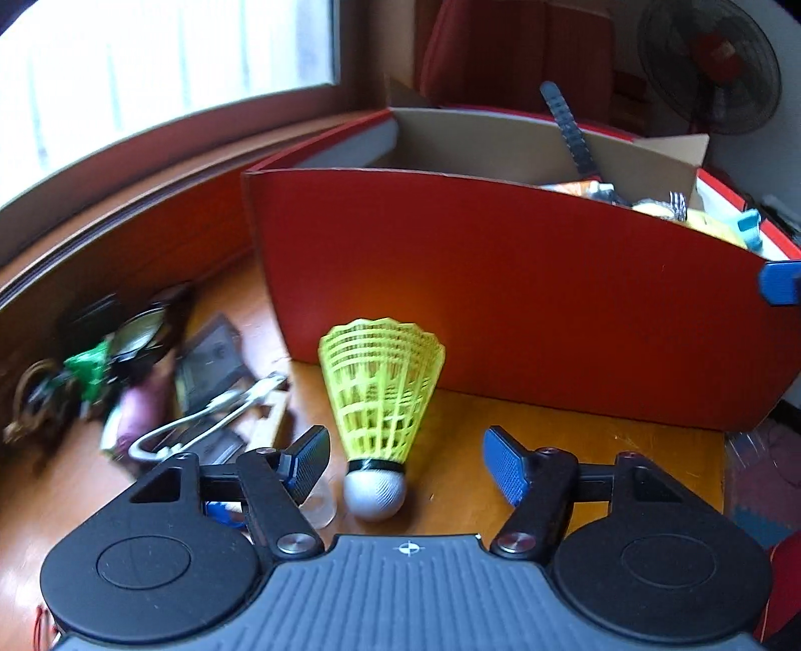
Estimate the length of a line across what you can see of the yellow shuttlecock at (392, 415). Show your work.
True size ≈ 7.6 cm
Opposite edges: (376, 319), (406, 492)
Apparent size = sqrt((406 - 376)^2 + (492 - 319)^2) = 176 px
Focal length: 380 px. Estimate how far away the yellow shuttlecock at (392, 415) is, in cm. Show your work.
Distance from the camera = focal length * true size / apparent size = 380 * 7.6 / 176 = 16.4 cm
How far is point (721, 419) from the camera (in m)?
0.173
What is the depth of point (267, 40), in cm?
44.6
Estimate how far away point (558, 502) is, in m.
0.074
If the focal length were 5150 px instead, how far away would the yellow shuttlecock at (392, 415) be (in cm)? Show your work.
Distance from the camera = focal length * true size / apparent size = 5150 * 7.6 / 176 = 222.4 cm
